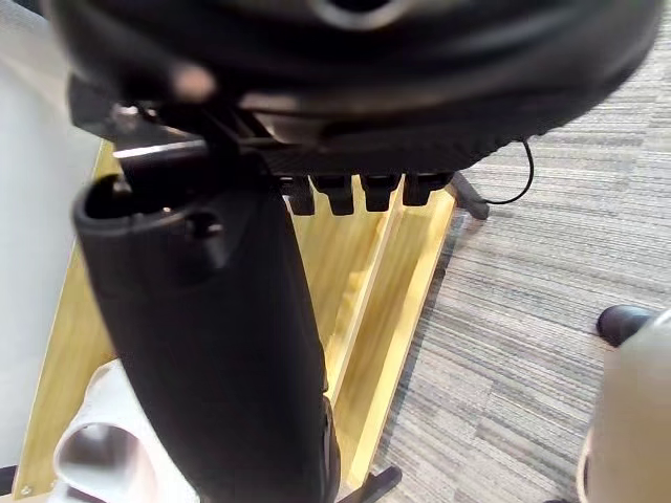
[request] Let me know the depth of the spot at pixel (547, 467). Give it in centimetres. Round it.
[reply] 47
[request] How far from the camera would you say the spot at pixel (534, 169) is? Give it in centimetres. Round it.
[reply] 55
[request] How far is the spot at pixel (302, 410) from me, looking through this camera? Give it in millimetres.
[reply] 60
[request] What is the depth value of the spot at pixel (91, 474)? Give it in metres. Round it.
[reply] 0.29
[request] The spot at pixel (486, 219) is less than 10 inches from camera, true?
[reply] No
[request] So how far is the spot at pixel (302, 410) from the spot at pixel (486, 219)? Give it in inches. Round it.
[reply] 24
